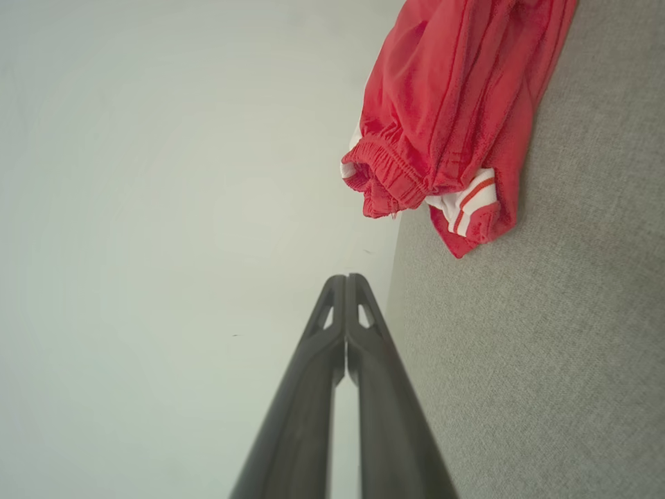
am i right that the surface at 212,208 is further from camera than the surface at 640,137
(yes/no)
yes

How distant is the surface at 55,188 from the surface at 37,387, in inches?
15.6

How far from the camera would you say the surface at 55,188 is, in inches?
21.1

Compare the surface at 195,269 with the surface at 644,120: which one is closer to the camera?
surface at 644,120

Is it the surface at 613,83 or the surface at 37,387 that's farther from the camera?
surface at 37,387

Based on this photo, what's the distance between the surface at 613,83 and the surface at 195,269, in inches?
23.7

